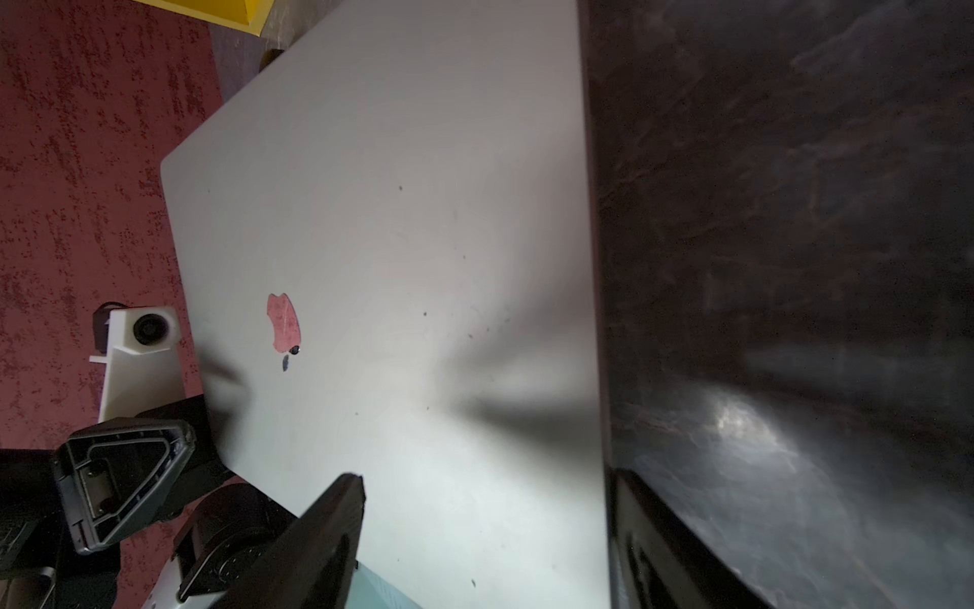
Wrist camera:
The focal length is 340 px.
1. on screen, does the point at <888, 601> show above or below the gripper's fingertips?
below
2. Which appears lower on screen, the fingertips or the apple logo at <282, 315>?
the fingertips
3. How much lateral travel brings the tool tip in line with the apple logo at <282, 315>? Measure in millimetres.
103 millimetres to the left
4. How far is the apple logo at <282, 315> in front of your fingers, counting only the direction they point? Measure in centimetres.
8.9 centimetres
